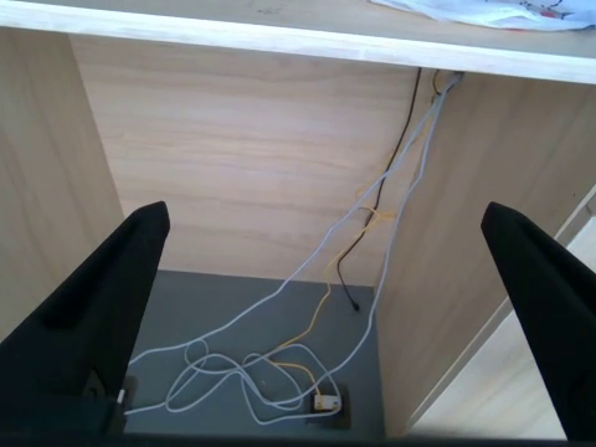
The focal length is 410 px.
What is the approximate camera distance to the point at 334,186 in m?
1.05

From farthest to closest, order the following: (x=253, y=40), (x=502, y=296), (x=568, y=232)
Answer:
(x=502, y=296) > (x=568, y=232) > (x=253, y=40)

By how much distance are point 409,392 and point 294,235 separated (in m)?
0.50

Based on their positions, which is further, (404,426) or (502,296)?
(404,426)

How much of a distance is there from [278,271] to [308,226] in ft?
0.71

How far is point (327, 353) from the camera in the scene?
3.852ft

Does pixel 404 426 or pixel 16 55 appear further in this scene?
pixel 404 426

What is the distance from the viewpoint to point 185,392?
42.91 inches

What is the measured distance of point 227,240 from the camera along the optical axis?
121.0cm

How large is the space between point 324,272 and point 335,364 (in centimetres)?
27.2

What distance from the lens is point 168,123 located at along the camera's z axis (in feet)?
3.12

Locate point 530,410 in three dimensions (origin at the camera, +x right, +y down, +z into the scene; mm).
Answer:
(431, 345, 770)

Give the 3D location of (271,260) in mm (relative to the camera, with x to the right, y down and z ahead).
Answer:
(-75, 114, 1260)

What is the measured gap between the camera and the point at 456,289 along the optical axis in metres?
0.72

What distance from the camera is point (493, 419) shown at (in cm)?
81.6

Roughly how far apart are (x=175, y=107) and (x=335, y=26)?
0.70m

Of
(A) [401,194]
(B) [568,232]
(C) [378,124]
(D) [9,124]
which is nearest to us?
(B) [568,232]

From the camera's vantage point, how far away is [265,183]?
105.8cm

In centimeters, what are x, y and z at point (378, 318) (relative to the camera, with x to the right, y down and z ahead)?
(23.7, 27.9, 121.8)

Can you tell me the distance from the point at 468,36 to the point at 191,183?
861 mm

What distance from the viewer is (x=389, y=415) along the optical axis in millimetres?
1047

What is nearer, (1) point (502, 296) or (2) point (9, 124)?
(1) point (502, 296)

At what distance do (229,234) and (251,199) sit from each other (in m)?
0.15
